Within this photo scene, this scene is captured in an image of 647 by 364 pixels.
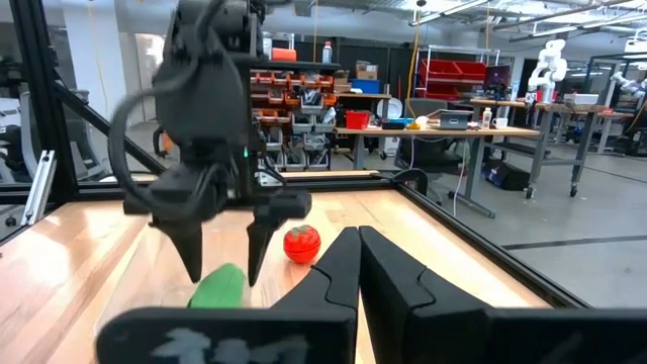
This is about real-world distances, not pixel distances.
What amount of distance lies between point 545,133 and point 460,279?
2963 millimetres

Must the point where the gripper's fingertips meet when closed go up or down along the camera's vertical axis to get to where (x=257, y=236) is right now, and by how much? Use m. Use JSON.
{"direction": "down", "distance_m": 0.034}

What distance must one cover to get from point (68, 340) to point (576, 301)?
543 mm

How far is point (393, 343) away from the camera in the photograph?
0.222 ft

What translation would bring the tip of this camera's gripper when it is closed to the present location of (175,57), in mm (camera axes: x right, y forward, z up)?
(-117, 120, 107)

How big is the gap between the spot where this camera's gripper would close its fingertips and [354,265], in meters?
0.034

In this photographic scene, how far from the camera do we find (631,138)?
14.344 feet

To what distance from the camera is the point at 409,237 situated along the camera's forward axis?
0.542 meters

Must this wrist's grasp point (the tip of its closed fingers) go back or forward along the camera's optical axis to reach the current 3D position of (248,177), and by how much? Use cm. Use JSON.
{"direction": "forward", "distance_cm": 21.4}

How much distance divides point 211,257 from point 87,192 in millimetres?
364

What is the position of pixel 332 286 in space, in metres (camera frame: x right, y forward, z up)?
(0.001, 0.064, -0.020)

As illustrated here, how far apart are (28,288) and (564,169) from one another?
15.761 feet

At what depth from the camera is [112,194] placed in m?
0.647

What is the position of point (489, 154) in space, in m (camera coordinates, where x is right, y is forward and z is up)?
(1.782, 3.537, 0.314)

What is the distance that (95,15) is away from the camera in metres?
4.198

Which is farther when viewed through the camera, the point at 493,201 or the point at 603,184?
the point at 603,184

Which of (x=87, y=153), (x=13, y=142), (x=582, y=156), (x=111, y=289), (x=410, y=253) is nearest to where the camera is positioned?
(x=111, y=289)

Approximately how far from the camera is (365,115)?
217.5 centimetres

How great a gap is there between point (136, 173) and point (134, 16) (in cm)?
474.7

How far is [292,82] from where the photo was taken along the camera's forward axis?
2.038m

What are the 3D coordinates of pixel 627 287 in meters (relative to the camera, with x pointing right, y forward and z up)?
(1.605, 1.726, -0.557)

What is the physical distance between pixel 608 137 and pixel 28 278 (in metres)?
6.136

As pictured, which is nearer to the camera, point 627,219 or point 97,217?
point 97,217

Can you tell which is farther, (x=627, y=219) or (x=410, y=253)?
(x=627, y=219)

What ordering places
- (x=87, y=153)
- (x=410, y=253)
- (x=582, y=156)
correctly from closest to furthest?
(x=410, y=253), (x=87, y=153), (x=582, y=156)

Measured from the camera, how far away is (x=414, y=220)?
603 mm

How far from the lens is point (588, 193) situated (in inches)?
123.69
